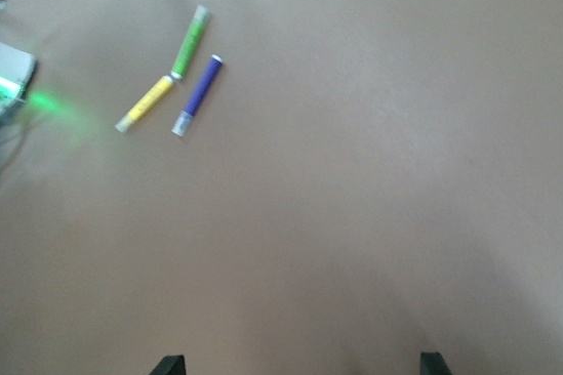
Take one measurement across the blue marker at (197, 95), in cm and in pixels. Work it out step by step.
True size ≈ 13.2 cm
Endpoints: (176, 135), (219, 56)
Apparent size = √((219 - 176)² + (135 - 56)²) = 90 px
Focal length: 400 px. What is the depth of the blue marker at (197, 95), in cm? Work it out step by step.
Depth = focal length × true size / apparent size = 400 × 13.2 / 90 = 58.7 cm
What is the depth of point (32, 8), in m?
1.169
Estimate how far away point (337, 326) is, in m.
0.367
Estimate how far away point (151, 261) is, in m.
0.530
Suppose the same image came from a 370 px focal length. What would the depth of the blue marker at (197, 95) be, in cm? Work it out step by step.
Depth = focal length × true size / apparent size = 370 × 13.2 / 90 = 54.3 cm
